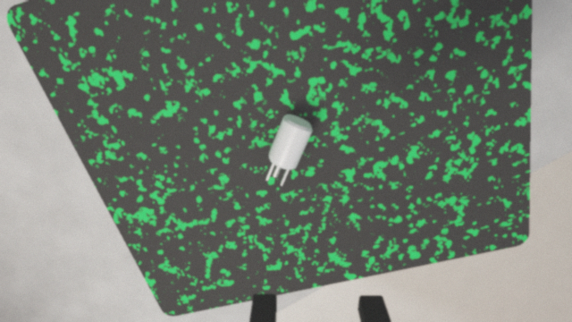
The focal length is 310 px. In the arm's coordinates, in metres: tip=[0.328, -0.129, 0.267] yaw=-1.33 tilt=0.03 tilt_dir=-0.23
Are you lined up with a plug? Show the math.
Plug: at (289, 145)
Going straight down, the gripper lands at: (300, 153)
Gap right in the image: about -0.010 m
Gap up in the image: about 0.019 m
Image right, in the arm's axes = (cos(yaw), sin(yaw)) = (cos(-1.33), sin(-1.33)) = (0.238, -0.971)
Image up, in the arm's axes = (-sin(yaw), cos(yaw)) = (0.971, 0.238)
Move = gap right * image right + gap up * image up = -0.010 * (0.238, -0.971) + 0.019 * (0.971, 0.238) = (0.016, 0.014) m
New position = tip + move = (0.328, -0.129) + (0.016, 0.014) = (0.344, -0.115) m
Length of the move = sqrt(0.016^2 + 0.014^2) = 0.021 m
Lined up (within 0.02 m)? 0.021 >= 0.02, so no
